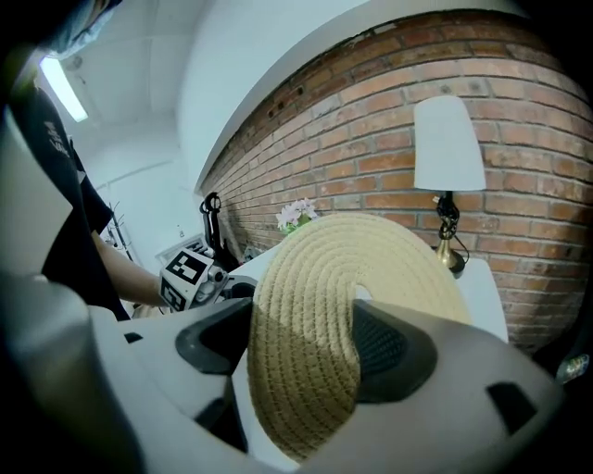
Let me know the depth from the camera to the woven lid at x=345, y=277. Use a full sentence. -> The woven lid at x=345, y=277 appears at a camera distance of 104 millimetres.
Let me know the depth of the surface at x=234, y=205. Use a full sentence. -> The surface at x=234, y=205 appears at a camera distance of 1246 millimetres.
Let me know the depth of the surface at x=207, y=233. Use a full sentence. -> The surface at x=207, y=233 appears at a camera distance of 1344 millimetres.
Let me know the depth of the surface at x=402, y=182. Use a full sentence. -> The surface at x=402, y=182 appears at a camera distance of 340 millimetres.
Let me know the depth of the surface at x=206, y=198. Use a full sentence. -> The surface at x=206, y=198 appears at a camera distance of 1077 millimetres.
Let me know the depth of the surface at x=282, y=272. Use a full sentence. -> The surface at x=282, y=272 appears at a camera distance of 102 millimetres.
